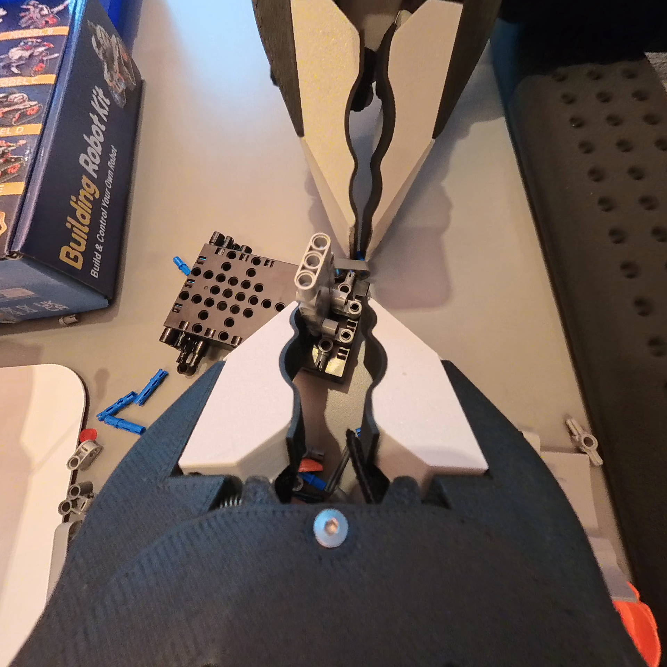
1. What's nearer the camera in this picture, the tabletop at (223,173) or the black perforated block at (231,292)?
The black perforated block.
